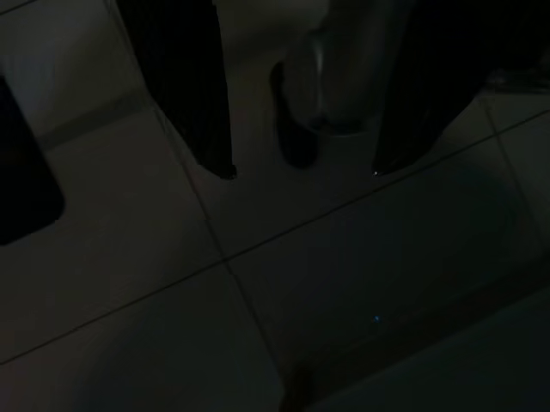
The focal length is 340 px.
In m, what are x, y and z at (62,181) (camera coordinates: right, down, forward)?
(-0.383, -0.052, 0.615)

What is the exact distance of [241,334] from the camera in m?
0.656

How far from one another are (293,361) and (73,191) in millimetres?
520

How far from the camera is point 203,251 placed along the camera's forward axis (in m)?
0.636

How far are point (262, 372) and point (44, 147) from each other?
57.8 cm

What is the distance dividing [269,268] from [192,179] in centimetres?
21.8

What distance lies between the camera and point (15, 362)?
64.9 centimetres

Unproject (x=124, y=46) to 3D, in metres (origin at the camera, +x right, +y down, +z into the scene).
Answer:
(-0.263, -0.286, 0.596)

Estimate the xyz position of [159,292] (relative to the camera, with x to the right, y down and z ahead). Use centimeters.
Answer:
(-21.7, 15.4, 64.3)

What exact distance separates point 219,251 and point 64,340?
1.135ft

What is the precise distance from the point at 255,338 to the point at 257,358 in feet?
0.130

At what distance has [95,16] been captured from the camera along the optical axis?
58.8 cm

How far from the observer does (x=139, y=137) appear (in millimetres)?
607

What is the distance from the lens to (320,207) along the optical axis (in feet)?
2.108

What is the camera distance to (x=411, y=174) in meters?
0.656

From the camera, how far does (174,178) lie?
0.619 meters

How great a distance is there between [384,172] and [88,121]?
0.635 m

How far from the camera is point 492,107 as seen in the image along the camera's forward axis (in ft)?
2.161
